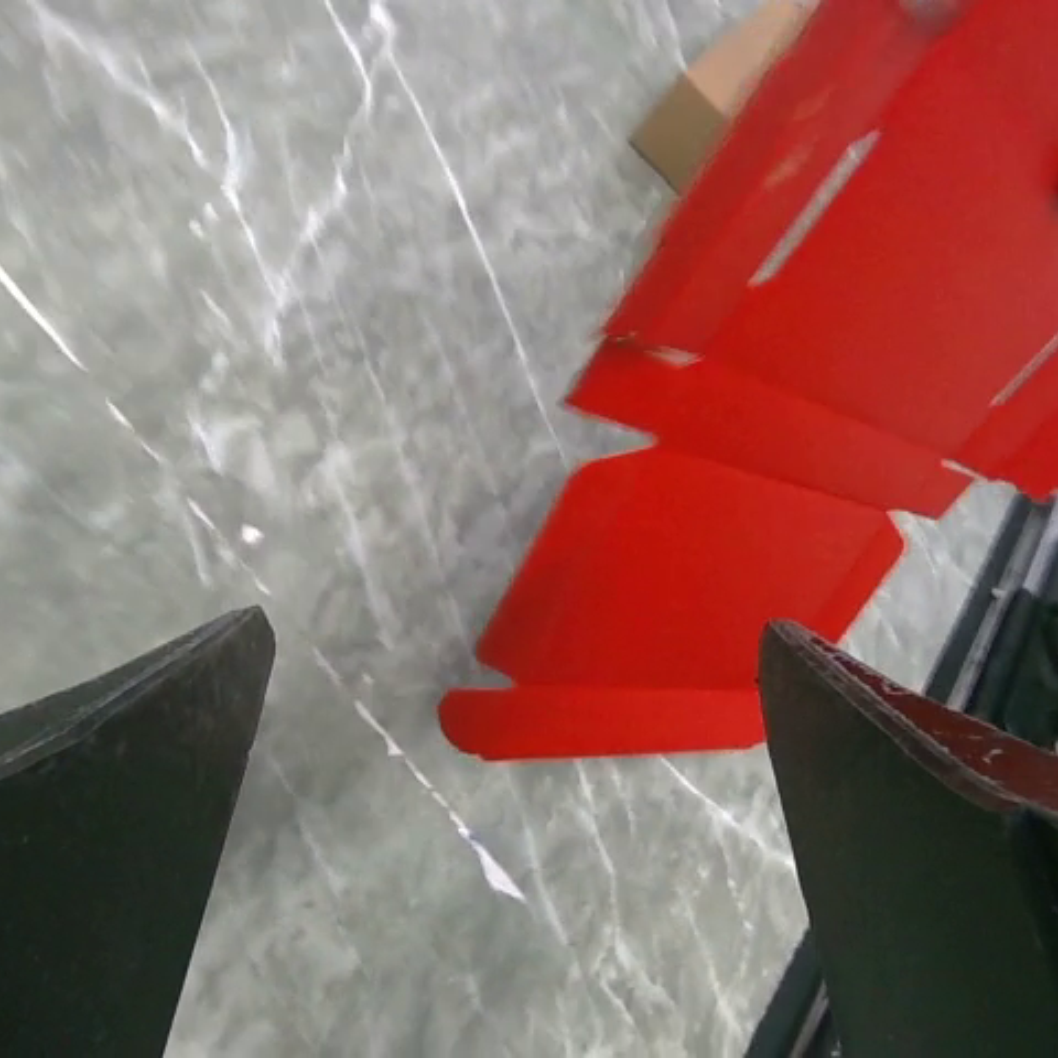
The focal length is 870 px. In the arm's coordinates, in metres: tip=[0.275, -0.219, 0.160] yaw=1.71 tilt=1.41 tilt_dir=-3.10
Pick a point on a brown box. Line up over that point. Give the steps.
Brown box: pixel (686, 122)
Spot straight below the gripper: (282, 789)
Gap right in the image ≈ 0.147 m
Gap up in the image ≈ 0.359 m
Image right, in the arm's axes = (cos(yaw), sin(yaw)) = (cos(1.71), sin(1.71)) = (-0.139, 0.990)
Image up, in the arm's axes = (-sin(yaw), cos(yaw)) = (-0.990, -0.139)
Move = gap right · image right + gap up · image up = 0.147 · (-0.139, 0.990) + 0.359 · (-0.990, -0.139) = (-0.376, 0.096) m
New position = tip + move = (0.275, -0.219) + (-0.376, 0.096) = (-0.101, -0.123) m
Length of the move = √((-0.376)² + 0.096²) = 0.388 m
Lined up before the move (within 0.02 m)? 0.388 ≥ 0.02, so no
